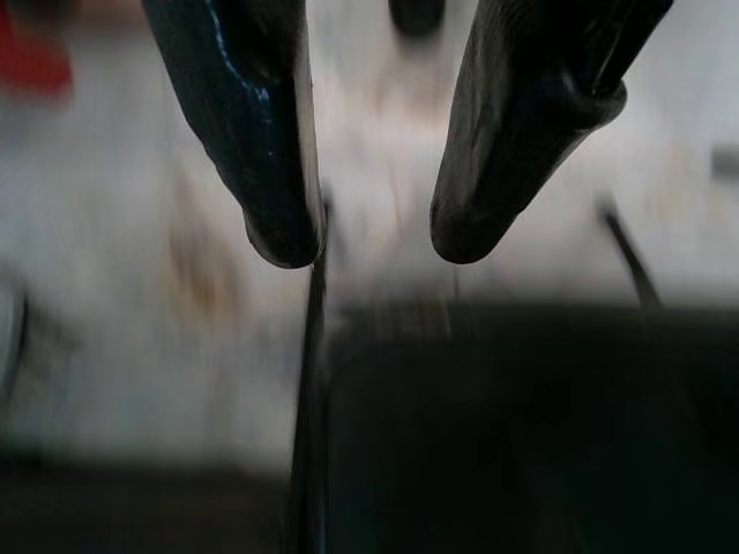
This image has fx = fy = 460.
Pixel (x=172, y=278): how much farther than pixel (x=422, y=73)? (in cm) 14.7 cm
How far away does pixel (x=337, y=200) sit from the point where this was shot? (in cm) 66.4 cm
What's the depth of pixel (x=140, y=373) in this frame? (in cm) 79.3 cm
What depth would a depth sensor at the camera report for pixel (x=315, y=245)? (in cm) 9.4 cm
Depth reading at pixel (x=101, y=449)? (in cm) 81.9 cm
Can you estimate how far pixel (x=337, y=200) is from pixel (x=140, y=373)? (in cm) 47.0 cm
